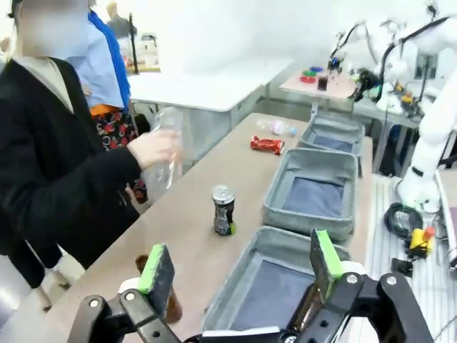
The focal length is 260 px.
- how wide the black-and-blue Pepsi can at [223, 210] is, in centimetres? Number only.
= 4.1
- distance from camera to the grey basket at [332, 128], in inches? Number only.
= 40.3
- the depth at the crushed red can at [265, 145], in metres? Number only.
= 0.939
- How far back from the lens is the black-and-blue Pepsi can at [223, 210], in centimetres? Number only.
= 58.3
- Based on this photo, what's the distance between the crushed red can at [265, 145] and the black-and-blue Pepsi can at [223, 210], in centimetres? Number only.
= 43.0
